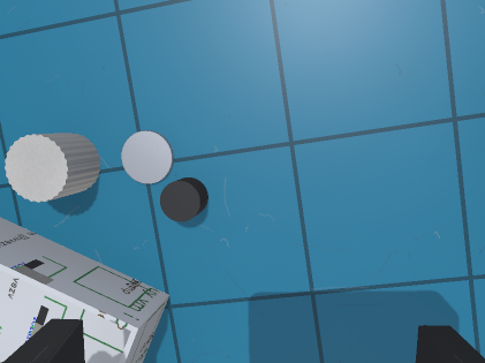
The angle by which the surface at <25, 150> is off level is 0 deg.
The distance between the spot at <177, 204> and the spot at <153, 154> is 2.3 cm.
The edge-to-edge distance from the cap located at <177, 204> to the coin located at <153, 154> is 0.4 cm.
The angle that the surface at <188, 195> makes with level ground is 0 deg.
